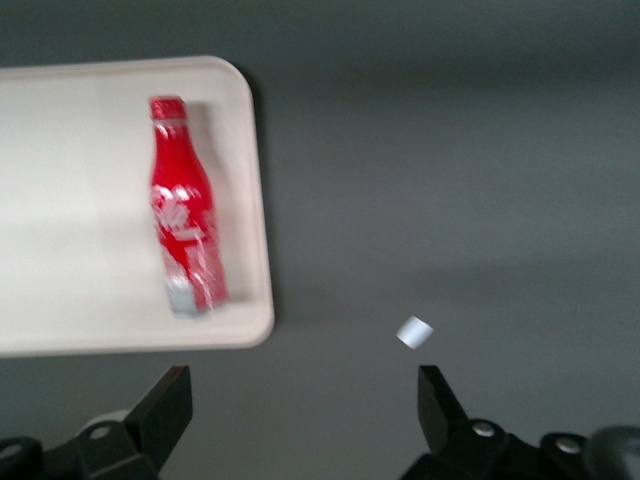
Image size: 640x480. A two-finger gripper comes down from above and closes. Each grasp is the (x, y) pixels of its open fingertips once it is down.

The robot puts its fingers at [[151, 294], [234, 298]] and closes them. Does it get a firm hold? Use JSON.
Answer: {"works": false, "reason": "off_balance"}

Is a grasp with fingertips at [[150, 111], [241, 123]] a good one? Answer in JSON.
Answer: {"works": false, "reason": "off_balance"}

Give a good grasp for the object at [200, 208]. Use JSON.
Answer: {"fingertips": [[148, 223], [235, 209]]}

